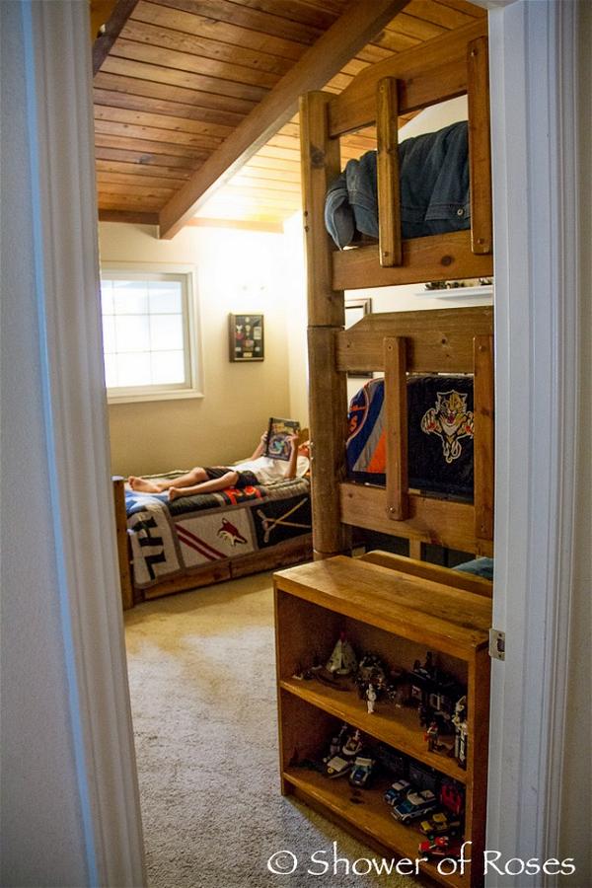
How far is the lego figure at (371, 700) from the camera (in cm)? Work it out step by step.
Edge pixels: (370, 683), (372, 713)
True size ≈ 8.8 cm
Size in the image = sqrt((372 - 370)^2 + (713 - 683)^2) = 30 px
Focal length ≈ 750 px
Depth = focal length * true size / size in the image = 750 * 8.8 / 30 = 220.0 cm
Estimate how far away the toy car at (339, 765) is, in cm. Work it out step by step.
Edge pixels: (326, 763), (348, 771)
True size ≈ 7.4 cm
Size in the image = sqrt((348 - 326)^2 + (771 - 763)^2) = 23 px
Depth = focal length * true size / size in the image = 750 * 7.4 / 23 = 241.3 cm
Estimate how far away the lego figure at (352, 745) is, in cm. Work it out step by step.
Edge pixels: (359, 730), (346, 759)
True size ≈ 10.0 cm
Size in the image = sqrt((359 - 346)^2 + (759 - 730)^2) = 32 px
Depth = focal length * true size / size in the image = 750 * 10.0 / 32 = 234.4 cm
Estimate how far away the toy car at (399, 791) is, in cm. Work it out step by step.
Edge pixels: (386, 802), (407, 781)
True size ≈ 8.7 cm
Size in the image = sqrt((407 - 386)^2 + (802 - 781)^2) = 30 px
Depth = focal length * true size / size in the image = 750 * 8.7 / 30 = 217.5 cm
